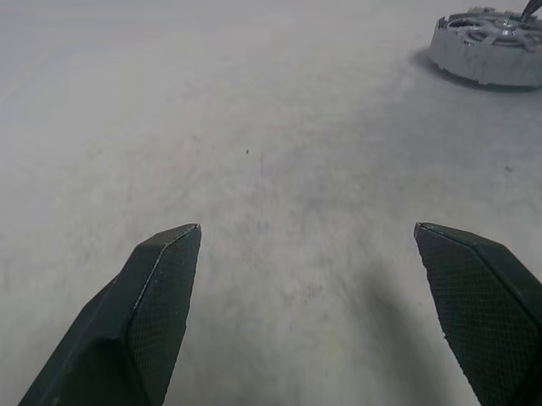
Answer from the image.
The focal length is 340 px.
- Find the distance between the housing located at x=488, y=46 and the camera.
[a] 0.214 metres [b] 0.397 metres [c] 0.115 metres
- [a]
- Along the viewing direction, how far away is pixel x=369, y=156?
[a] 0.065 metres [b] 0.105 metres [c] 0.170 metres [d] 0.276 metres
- [c]
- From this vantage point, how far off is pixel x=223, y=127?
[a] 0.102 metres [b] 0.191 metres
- [b]
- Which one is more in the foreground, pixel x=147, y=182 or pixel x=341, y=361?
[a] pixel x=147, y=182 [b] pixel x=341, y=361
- [b]
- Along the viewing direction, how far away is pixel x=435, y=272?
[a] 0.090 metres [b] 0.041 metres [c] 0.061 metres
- [a]
